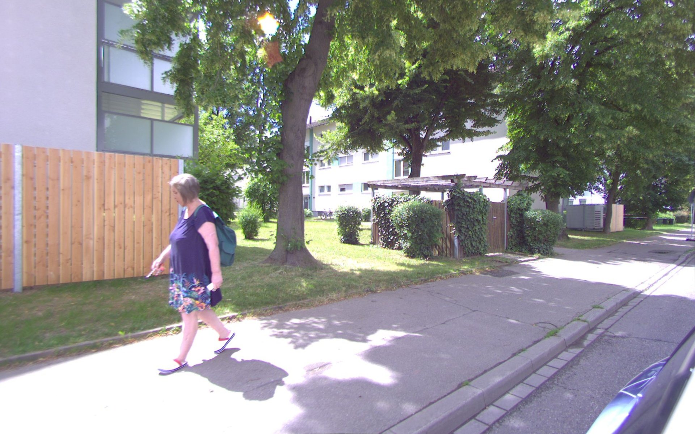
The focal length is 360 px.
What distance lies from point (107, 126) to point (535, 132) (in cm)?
1623

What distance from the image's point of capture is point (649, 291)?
7.24 m

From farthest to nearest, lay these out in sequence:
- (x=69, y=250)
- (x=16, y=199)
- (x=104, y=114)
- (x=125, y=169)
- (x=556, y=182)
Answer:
(x=556, y=182)
(x=104, y=114)
(x=125, y=169)
(x=69, y=250)
(x=16, y=199)

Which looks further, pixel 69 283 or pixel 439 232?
pixel 439 232

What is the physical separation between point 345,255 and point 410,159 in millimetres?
12783

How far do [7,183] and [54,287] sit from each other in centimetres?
149

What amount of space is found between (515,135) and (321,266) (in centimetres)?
1572

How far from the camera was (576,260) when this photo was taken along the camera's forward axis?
1086 cm

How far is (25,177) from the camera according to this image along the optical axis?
15.9 ft

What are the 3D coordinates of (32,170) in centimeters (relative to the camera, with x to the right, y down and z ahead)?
(-427, -56, 495)

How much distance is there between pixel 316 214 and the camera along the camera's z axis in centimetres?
3834

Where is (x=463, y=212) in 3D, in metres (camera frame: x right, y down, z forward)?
(3.39, -0.01, 10.14)

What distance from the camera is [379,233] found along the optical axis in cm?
1252

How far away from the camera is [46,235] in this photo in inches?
199

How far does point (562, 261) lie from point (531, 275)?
3387mm

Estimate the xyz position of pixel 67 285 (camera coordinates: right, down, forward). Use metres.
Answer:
(-4.07, 1.03, 5.31)

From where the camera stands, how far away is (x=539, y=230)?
11.9 metres

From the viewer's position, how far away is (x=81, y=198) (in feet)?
17.8

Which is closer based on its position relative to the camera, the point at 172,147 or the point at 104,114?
the point at 104,114

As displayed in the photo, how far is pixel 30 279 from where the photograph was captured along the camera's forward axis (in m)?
4.95

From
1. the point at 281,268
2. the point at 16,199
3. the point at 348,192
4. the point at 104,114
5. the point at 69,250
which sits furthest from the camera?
the point at 348,192

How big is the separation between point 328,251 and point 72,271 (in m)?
6.25

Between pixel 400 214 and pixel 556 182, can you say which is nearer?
pixel 400 214
